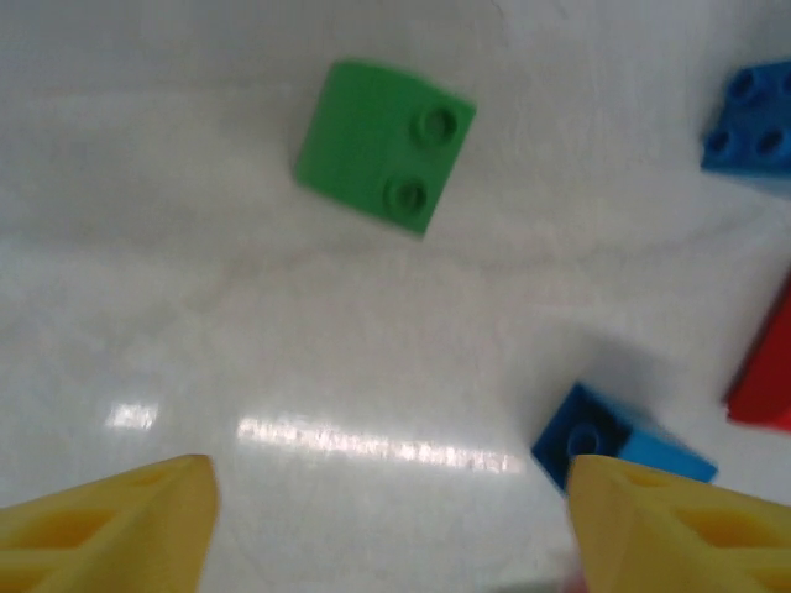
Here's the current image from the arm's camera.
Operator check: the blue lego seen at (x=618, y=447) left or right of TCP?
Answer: right
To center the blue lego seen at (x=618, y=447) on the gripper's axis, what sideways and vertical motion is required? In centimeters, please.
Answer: right: 6.8, then down: 3.1
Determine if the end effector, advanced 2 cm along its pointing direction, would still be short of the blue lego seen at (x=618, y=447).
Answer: yes
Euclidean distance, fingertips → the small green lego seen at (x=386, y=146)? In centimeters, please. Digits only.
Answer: 6.9
